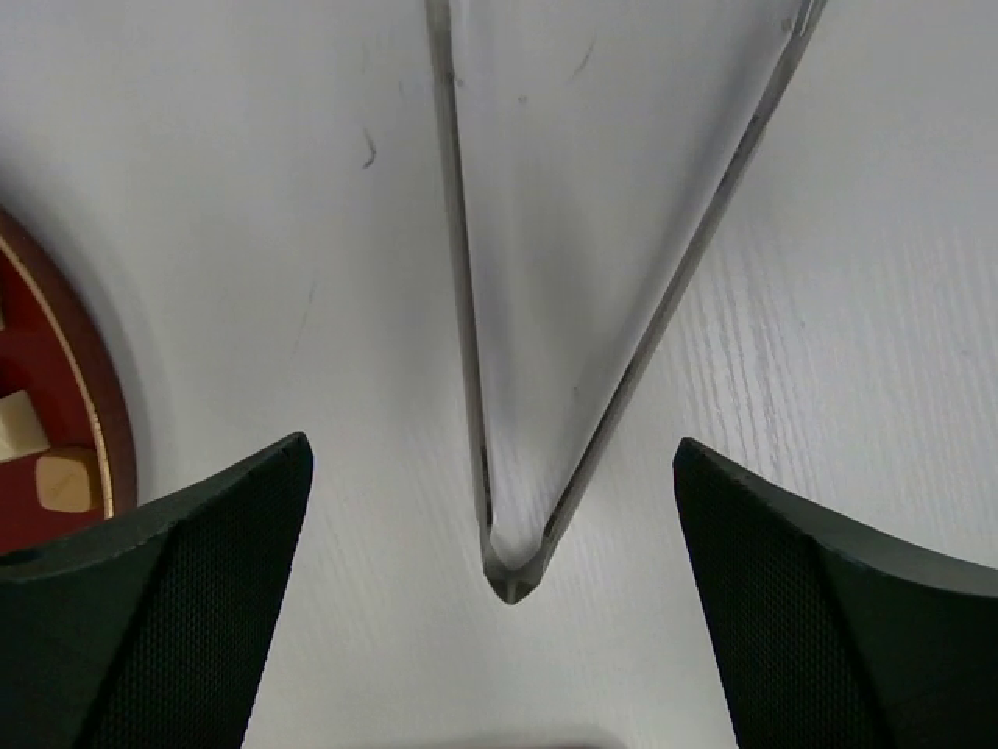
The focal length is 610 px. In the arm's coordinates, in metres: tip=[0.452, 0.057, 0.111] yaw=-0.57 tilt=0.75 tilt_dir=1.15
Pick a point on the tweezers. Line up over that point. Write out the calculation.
Tweezers: at (510, 584)
Going straight down, the gripper lands at: (527, 389)
Error right in the image ≈ -0.006 m
Error up in the image ≈ -0.083 m
Image right, in the arm's axes = (cos(yaw), sin(yaw)) = (cos(-0.57), sin(-0.57)) = (0.842, -0.540)
Image up, in the arm's axes = (-sin(yaw), cos(yaw)) = (0.540, 0.842)
Move = error right × image right + error up × image up = -0.006 × (0.842, -0.540) + (-0.083) × (0.540, 0.842) = (-0.050, -0.067) m
Goal = tip + move = (0.452, 0.057) + (-0.050, -0.067) = (0.402, -0.010) m
Length of the move = √((-0.050)² + (-0.067)²) = 0.084 m
Lined up before moving (within 0.02 m)? 0.084 ≥ 0.02, so no
